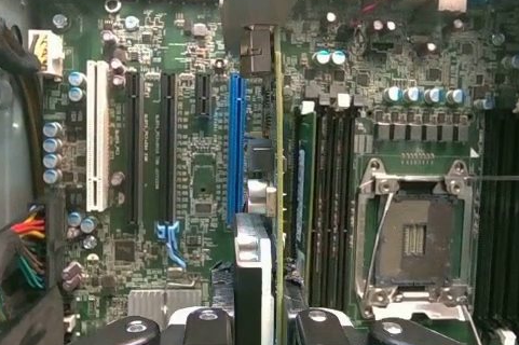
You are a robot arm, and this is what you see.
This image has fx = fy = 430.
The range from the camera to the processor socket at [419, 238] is 27.2 cm.
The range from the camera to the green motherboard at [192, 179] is 26.0 cm.
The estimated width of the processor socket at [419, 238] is 8.0 cm.
